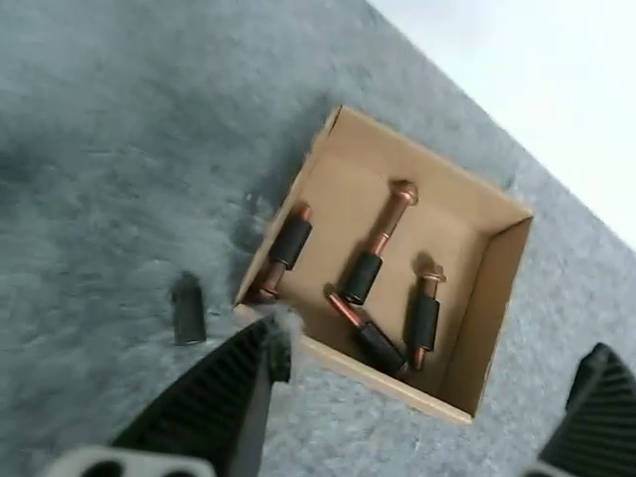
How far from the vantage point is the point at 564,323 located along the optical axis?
1.173 feet

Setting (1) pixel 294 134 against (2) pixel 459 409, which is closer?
(2) pixel 459 409

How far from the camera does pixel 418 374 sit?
1.023ft

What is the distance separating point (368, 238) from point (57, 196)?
0.691 ft

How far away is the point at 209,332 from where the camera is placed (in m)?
0.289

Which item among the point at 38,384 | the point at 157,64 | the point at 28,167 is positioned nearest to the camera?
the point at 38,384

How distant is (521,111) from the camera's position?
378mm

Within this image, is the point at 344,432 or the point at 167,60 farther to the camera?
the point at 167,60

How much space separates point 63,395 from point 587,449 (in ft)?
0.895

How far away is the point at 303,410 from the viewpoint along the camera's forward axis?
0.949 feet

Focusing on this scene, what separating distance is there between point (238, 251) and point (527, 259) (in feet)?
0.756

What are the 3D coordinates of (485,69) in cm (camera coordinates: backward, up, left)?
(-37.4, 14.1, -13.1)

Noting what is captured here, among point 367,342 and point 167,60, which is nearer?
point 367,342

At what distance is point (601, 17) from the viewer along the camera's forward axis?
0.289m

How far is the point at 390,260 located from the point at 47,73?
275 millimetres

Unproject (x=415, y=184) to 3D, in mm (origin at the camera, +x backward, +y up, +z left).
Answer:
(-344, 42, -68)

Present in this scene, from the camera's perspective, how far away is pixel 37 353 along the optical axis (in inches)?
10.30

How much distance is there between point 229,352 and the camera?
0.108 m

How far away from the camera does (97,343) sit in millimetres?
271

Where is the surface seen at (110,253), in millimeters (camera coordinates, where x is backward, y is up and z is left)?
(-288, -10, 139)

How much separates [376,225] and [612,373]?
0.244 m

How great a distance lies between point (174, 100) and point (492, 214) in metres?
0.248

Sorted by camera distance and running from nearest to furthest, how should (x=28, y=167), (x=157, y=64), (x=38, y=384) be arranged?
(x=38, y=384) < (x=28, y=167) < (x=157, y=64)
